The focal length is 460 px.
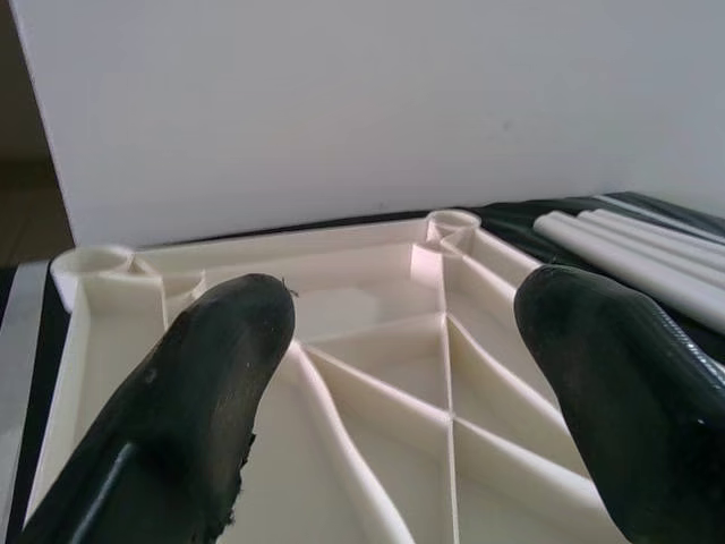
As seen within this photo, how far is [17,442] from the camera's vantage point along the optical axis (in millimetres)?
232

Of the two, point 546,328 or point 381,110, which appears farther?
point 381,110

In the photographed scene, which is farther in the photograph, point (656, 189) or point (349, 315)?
point (656, 189)

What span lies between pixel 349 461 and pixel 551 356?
0.161m

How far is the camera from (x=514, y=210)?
655mm

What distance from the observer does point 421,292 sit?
0.402 meters

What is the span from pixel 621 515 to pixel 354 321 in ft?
0.969

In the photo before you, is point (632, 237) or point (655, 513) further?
point (632, 237)

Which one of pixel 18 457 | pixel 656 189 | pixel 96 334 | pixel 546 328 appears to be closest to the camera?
pixel 546 328

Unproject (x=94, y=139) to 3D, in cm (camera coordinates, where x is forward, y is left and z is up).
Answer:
(41.0, 24.6, 11.6)

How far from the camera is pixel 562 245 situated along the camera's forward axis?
555 mm

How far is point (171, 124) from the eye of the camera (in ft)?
1.419

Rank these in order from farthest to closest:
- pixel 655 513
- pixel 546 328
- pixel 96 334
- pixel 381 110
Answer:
pixel 381 110
pixel 96 334
pixel 546 328
pixel 655 513

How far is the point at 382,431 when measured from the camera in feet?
0.789

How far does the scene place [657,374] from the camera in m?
0.061

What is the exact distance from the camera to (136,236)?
0.457 meters

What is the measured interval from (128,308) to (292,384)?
5.58 inches

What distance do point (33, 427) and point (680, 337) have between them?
0.294m

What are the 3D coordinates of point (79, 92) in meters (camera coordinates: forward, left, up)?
(0.392, 0.248, 0.151)

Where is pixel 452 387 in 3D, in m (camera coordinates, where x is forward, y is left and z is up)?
(0.279, -0.051, -0.072)

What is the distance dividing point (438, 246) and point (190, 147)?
0.261m

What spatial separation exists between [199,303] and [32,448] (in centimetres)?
22.4

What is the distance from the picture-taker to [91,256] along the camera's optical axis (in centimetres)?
36.3
